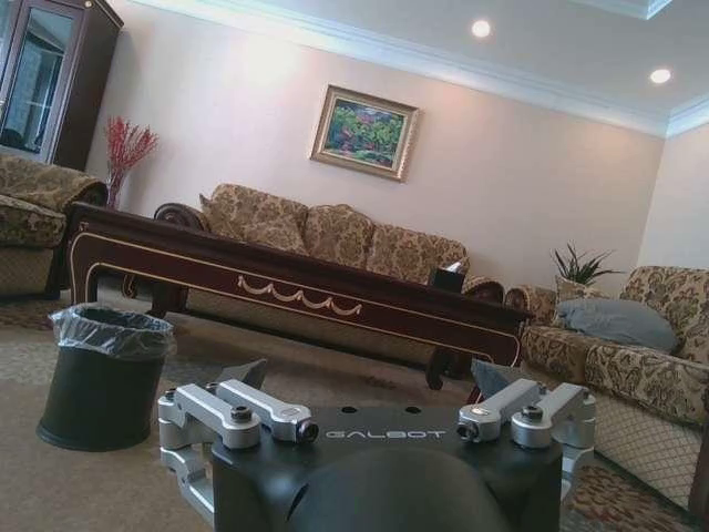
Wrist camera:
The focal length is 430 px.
Q: Tell me how far into the scene the trash bin at (x=104, y=377) sits, measured from the camera.
1) 0.53 m
2) 0.88 m
3) 0.31 m
A: 2
Q: Tell me how far into the scene point (x=203, y=226) sits, measured from the camera.
1) 12.65 m
2) 2.71 m
3) 5.86 m
4) 1.25 m
A: 2
Q: Tell me how far into the scene point (x=400, y=88) sits, measured from the camera.
1) 20.09 m
2) 6.47 m
3) 11.40 m
4) 3.67 m
A: 4
Q: Tell me how far into the scene point (x=345, y=202) sits, measured from the camera.
1) 1.18 m
2) 0.67 m
3) 2.07 m
4) 3.64 m
A: 4
Q: Tell me how far into the scene point (x=268, y=114) sits, measured from the camera.
1) 3.62 m
2) 1.81 m
3) 7.22 m
A: 1
Q: Tell me how far into the scene point (x=390, y=198) sits, measured from the camera.
1) 6.10 m
2) 3.66 m
3) 16.99 m
4) 10.18 m
A: 2
Q: What is the distance between point (x=345, y=202) and the trash bin at (x=104, y=377), measured point to point?
1) 6.34 m
2) 4.29 m
3) 2.90 m
A: 3
Q: Q: distance between point (x=390, y=198) and point (x=520, y=198)?
1) 1.11 m
2) 3.50 m
3) 6.20 m
4) 1.97 m
A: 1
